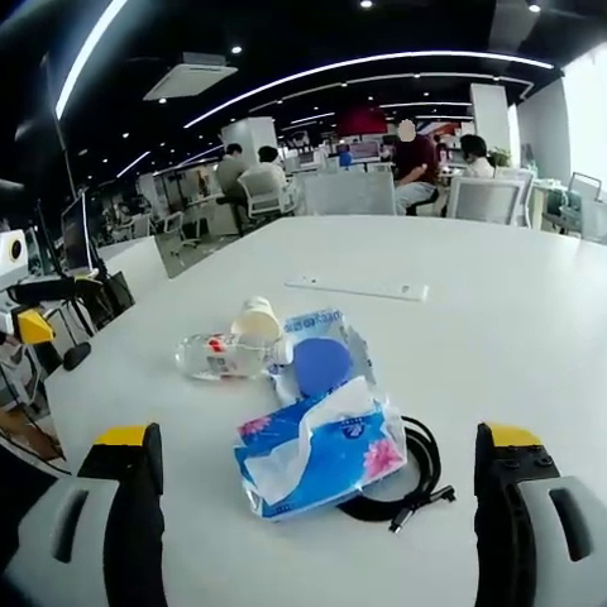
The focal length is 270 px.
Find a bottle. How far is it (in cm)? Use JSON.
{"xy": [206, 357], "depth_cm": 37.2}
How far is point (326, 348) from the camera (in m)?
0.372
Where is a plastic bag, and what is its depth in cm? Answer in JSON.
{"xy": [353, 443], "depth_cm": 21.1}
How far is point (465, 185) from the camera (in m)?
0.993
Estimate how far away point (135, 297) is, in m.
1.836
